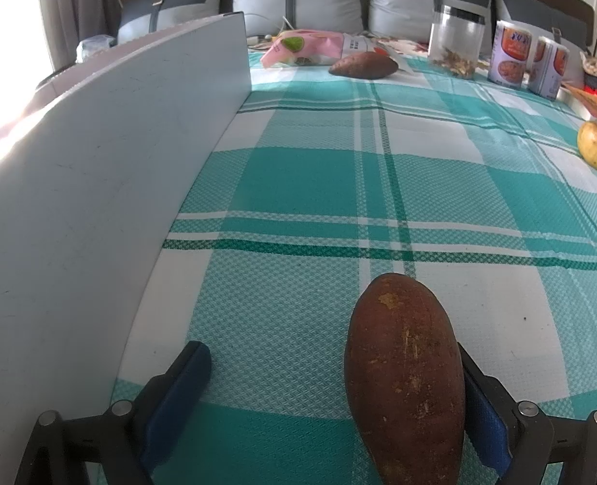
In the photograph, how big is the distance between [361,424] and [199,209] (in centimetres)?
14.8

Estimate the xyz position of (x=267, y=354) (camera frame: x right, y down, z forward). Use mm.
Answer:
(-13, 45, 114)

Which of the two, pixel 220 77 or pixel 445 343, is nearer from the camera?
pixel 445 343

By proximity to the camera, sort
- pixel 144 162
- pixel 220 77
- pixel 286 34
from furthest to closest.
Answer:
pixel 286 34 > pixel 220 77 > pixel 144 162

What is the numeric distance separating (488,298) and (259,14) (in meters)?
1.254

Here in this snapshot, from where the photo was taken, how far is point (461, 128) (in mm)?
235

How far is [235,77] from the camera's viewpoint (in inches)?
10.23

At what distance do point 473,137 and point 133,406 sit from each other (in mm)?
293

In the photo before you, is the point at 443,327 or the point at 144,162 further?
the point at 144,162

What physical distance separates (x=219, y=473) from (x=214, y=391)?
0.033m

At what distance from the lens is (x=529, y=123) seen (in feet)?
0.857

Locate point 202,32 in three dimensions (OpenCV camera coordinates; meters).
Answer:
(-0.072, -0.154, 0.171)

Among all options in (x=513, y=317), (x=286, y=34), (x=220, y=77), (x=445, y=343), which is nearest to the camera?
(x=445, y=343)

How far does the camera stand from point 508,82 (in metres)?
0.352

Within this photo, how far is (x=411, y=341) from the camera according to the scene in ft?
0.258

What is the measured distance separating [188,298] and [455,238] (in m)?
0.141

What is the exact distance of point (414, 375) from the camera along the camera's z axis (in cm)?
7.3

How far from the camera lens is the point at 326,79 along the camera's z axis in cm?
33.1

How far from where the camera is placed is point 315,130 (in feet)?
0.763

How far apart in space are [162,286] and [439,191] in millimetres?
171

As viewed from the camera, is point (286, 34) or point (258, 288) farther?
point (286, 34)

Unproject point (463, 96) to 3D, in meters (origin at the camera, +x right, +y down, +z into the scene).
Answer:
(0.200, -0.187, 0.300)

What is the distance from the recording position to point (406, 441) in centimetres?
6.5
